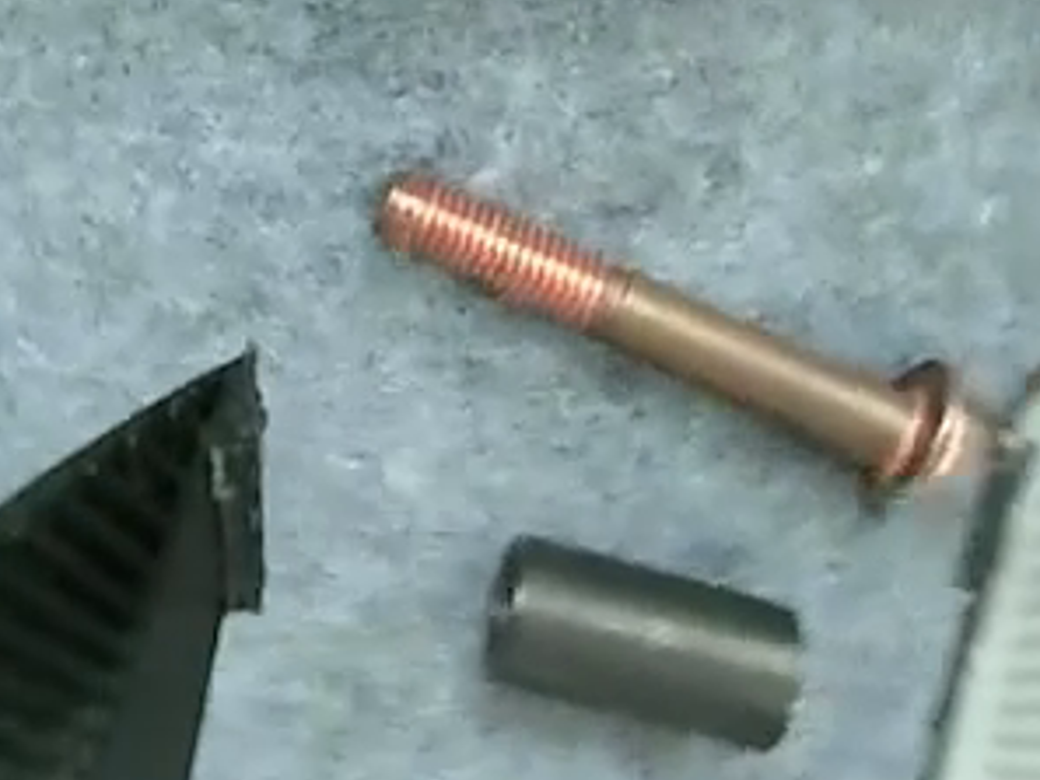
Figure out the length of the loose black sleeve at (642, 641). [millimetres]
Estimated 36 mm.
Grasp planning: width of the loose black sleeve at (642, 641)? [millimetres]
Close to 17 mm.
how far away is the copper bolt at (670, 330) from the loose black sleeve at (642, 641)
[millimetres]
They're about 35 mm apart.
